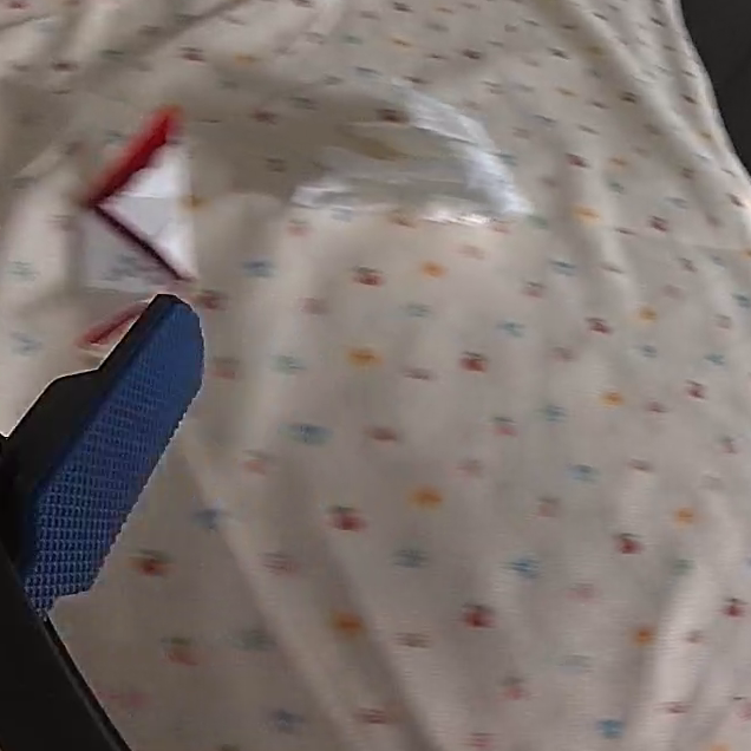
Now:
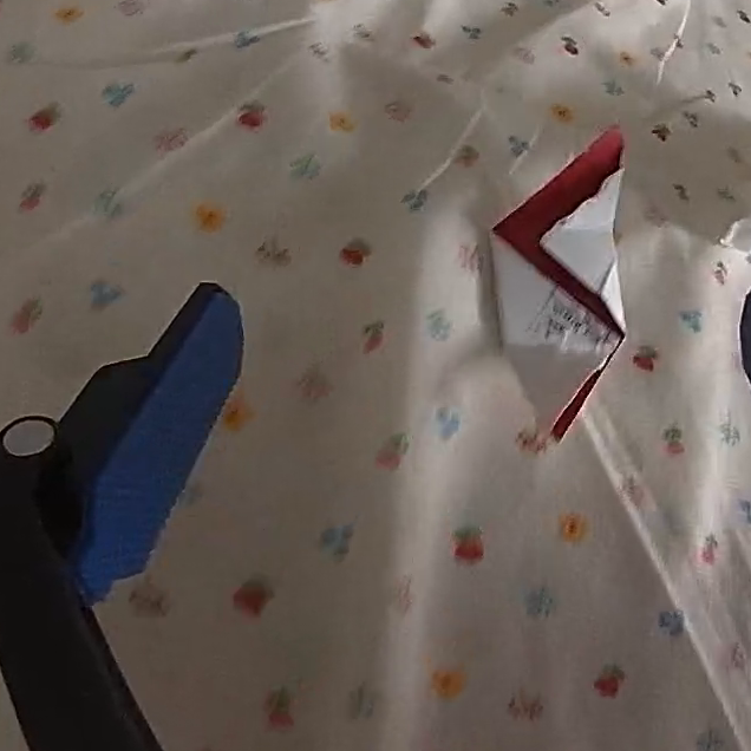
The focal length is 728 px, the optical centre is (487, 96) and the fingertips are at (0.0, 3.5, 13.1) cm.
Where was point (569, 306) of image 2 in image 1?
[133, 257]
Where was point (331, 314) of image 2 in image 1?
out of view
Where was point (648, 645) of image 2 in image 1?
[184, 534]
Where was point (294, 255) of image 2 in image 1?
out of view
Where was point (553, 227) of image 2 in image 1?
[113, 195]
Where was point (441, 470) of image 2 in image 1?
[13, 375]
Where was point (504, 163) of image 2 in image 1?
[98, 151]
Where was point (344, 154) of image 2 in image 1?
out of view
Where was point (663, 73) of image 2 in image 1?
[284, 67]
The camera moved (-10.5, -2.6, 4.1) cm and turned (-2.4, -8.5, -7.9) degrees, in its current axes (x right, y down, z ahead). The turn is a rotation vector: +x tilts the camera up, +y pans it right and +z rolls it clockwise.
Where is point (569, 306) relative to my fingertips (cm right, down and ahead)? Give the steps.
Same point in image 1: (133, 257)
Lens distortion: too large to triangulate
Depth by eye ≈ 18.1 cm
Right of the camera ≈ 2.1 cm
Down from the camera ≈ 5.4 cm
From the fingertips = (right, down, depth) − fingertips = (2.1, 5.4, 18.1) − (0.0, 3.5, 13.1) = (2.1, 1.9, 5.0) cm
Between the fingers? no
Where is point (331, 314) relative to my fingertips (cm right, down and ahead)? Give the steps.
Same point in image 1: out of view, so can't triangulate
Depth by eye ≈ 15.9 cm
Right of the camera ≈ -3.6 cm
Down from the camera ≈ 5.0 cm
From the fingertips = (right, down, depth) − fingertips = (-3.6, 5.0, 15.9) − (0.0, 3.5, 13.1) = (-3.6, 1.5, 2.8) cm
Between the fingers? no
